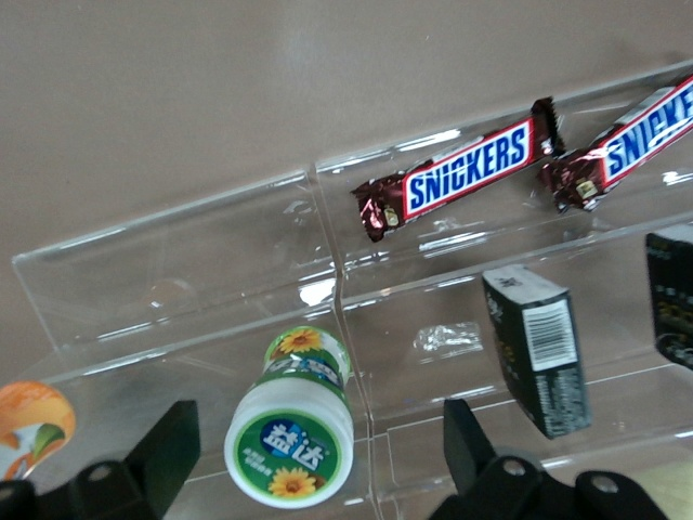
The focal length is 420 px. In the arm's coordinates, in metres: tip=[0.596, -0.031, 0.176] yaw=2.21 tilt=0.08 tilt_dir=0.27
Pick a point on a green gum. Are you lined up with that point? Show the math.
Green gum: at (289, 440)
Going straight down, the gripper lands at: (346, 280)
Error right in the image ≈ -0.017 m
Error up in the image ≈ -0.025 m
Image right, in the arm's axes = (cos(yaw), sin(yaw)) = (cos(2.21), sin(2.21)) = (-0.597, 0.803)
Image up, in the arm's axes = (-sin(yaw), cos(yaw)) = (-0.803, -0.597)
Move = error right × image right + error up × image up = -0.017 × (-0.597, 0.803) + (-0.025) × (-0.803, -0.597) = (0.030, 0.001) m
Goal = tip + move = (0.596, -0.031) + (0.030, 0.001) = (0.626, -0.030) m
Distance to move = √(0.030² + 0.001²) = 0.030 m
Lined up (within 0.02 m)? 0.030 ≥ 0.02, so no
